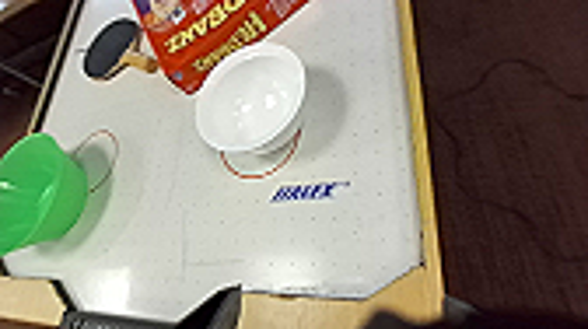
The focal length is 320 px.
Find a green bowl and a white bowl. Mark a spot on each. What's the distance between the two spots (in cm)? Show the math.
Green bowl: pixel (36, 197), depth: about 59.0 cm
White bowl: pixel (250, 99), depth: about 42.7 cm
Offset across the image: about 44.7 cm
Depth offset = 59.0 - 42.7 = 16.3 cm
Straight-line distance = sqrt(offset across the image^2 + depth offset^2) = sqrt(44.7^2 + 16.3^2) = 47.6 cm
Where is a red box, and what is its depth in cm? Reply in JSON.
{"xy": [218, 29], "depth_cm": 46.5}
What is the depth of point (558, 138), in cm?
91.7
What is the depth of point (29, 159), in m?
0.555
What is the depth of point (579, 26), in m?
0.971
